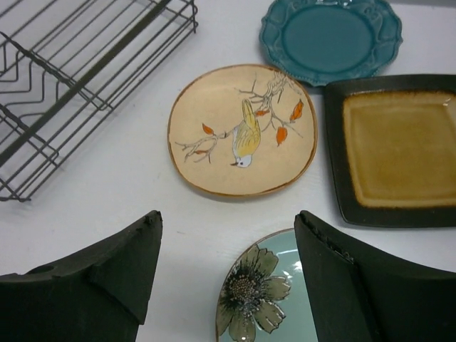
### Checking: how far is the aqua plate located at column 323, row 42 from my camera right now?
About 16.7 in from the camera.

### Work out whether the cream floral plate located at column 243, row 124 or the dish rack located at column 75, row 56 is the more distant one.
The dish rack is further.

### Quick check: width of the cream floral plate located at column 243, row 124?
I'd estimate 7.8 in.

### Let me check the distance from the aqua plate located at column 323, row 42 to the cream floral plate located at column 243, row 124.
The distance is about 7.3 in.

